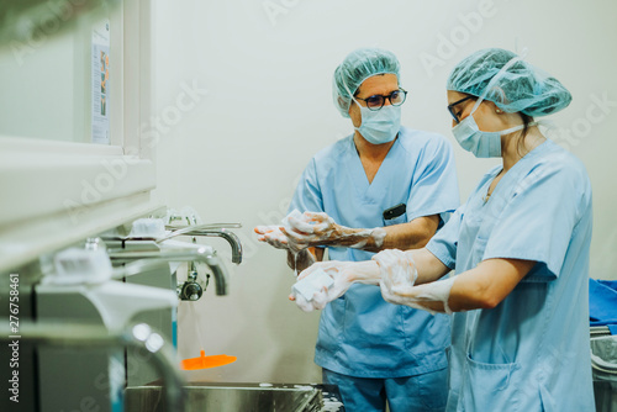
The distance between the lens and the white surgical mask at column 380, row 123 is 228.0 centimetres.
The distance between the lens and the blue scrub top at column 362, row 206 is 231.7 centimetres.
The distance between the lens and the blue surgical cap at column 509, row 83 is 182.9 centimetres.
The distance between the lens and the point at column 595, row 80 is 265.3 centimetres.
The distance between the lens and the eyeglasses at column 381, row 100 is 228.4 centimetres.
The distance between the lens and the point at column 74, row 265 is 126.6 centimetres.
